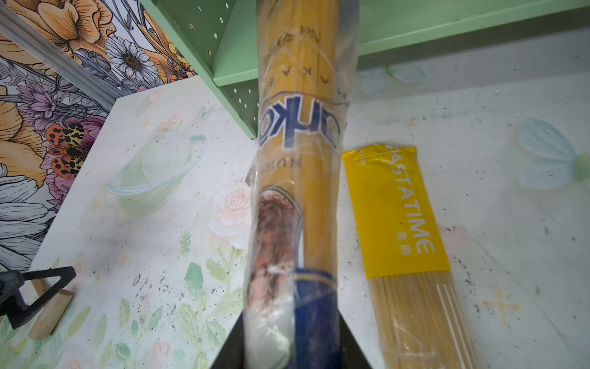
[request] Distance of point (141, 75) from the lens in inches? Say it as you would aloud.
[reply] Twenty-three inches
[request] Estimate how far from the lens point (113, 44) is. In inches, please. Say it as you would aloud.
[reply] Twenty inches
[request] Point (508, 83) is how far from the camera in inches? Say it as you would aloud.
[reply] Ten inches
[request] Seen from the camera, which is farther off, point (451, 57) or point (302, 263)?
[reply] Point (451, 57)
